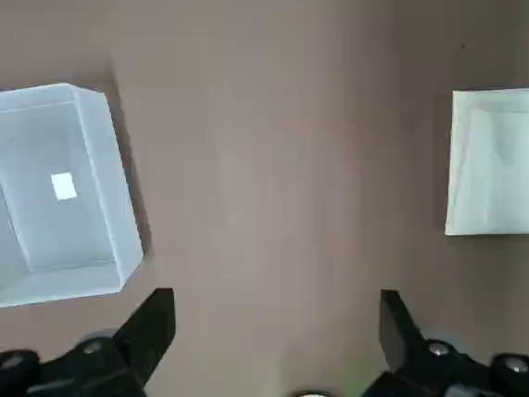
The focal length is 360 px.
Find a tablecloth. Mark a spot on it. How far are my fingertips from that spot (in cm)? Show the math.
Where the fingertips would meet: at (279, 296), depth ~ 15.6 cm
Tablecloth: at (522, 159), depth ~ 61.1 cm
Ahead = object depth - fingertip depth = 61.1 - 15.6 = 45.5 cm
Right of the fingertips ~ 39.2 cm
Down from the fingertips ~ -8.6 cm
Distance = sqrt(ahead**2 + right**2 + down**2) = sqrt(45.5**2 + 39.2**2 + (-8.6)**2) = 60.7 cm
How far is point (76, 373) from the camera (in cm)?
8.7
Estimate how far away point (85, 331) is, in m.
0.69
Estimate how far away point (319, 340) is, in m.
0.69
